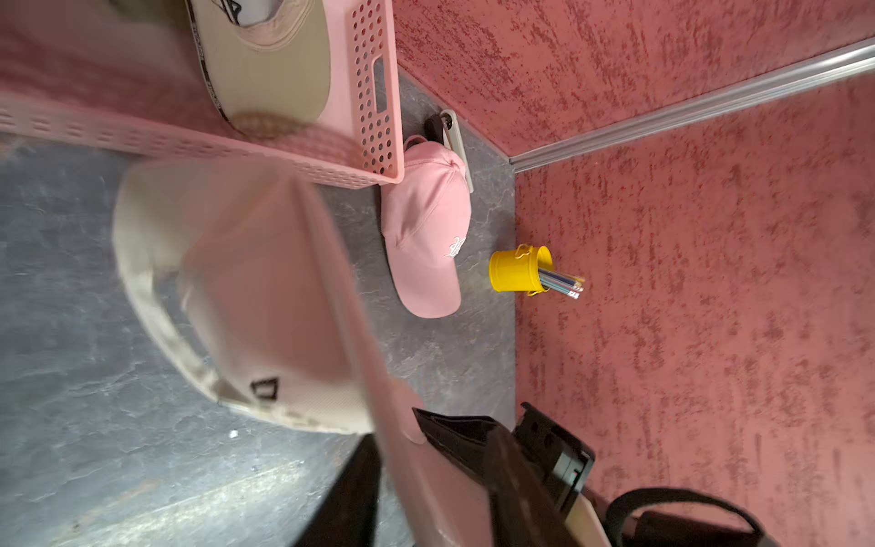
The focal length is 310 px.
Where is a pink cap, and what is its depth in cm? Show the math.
Pixel: (425, 227)
Edge pixels: (382, 229), (467, 229)
Span in the image = 467 - 382 = 85 px
Real span: about 12.9 cm
Distance from the camera = focal length * real span / span in the image = 310 * 12.9 / 85 = 47.0 cm
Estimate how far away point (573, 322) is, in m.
0.761
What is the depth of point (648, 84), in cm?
58.7
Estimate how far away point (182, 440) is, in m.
0.278
